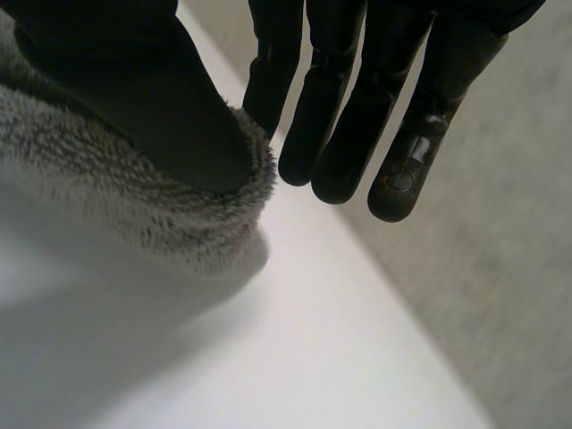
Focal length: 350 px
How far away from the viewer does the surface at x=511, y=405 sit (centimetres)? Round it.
59 centimetres or so.
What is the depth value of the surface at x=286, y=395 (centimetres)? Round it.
Somewhere near 25 centimetres.
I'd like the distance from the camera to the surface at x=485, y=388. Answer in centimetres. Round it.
Its depth is about 60 centimetres.
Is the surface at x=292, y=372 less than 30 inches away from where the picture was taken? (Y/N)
Y
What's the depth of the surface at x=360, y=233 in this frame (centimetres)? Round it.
The depth is 67 centimetres.
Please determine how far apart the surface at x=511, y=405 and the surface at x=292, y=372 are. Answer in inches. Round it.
approx 21 inches
